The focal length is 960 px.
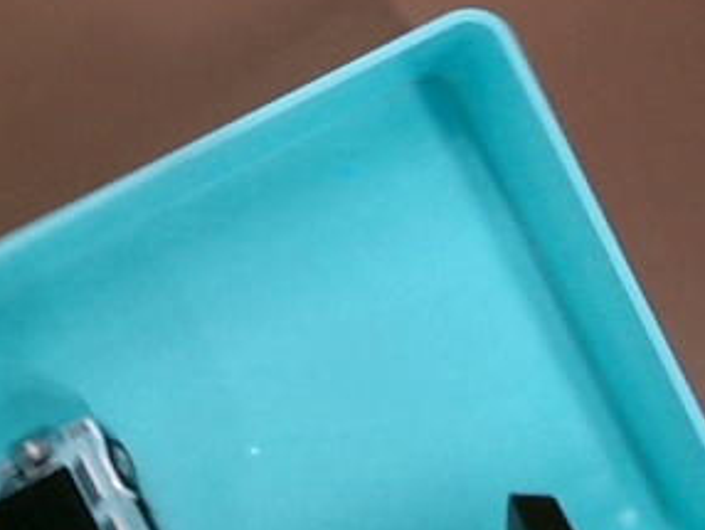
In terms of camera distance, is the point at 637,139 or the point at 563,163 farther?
the point at 637,139

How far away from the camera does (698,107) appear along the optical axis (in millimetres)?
409

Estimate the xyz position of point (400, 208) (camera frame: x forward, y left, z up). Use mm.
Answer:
(406, -20, 25)

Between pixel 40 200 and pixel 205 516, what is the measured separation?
6.04 inches

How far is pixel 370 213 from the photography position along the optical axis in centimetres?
40.6

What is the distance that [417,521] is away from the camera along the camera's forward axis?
0.421m

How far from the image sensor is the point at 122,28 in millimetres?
403

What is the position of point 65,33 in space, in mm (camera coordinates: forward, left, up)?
(403, 126, 101)

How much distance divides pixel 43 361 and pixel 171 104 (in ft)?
0.405

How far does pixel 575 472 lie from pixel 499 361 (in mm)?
57

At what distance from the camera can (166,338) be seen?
410mm

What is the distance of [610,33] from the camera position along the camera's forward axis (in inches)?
15.97

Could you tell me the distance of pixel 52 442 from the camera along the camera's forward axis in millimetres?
389

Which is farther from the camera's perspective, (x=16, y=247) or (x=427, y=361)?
(x=427, y=361)

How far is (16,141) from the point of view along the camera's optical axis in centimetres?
40.7

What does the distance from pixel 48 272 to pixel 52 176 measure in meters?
0.042

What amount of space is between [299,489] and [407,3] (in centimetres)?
21.3

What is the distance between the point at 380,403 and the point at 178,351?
8.9 cm

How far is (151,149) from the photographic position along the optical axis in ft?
1.336

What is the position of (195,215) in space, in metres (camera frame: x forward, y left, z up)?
(0.404, 0.067, 0.021)

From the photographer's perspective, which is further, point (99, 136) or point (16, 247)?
point (99, 136)
